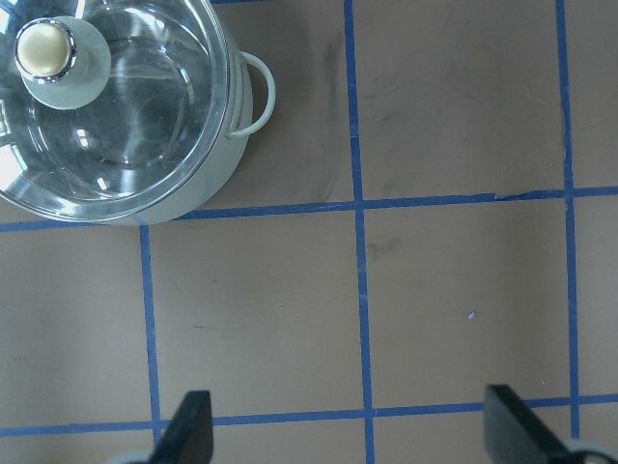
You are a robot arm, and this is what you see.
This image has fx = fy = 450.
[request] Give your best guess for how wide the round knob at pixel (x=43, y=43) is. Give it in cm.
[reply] About 4 centimetres across.
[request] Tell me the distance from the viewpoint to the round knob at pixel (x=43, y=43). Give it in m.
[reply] I'd say 0.30 metres.
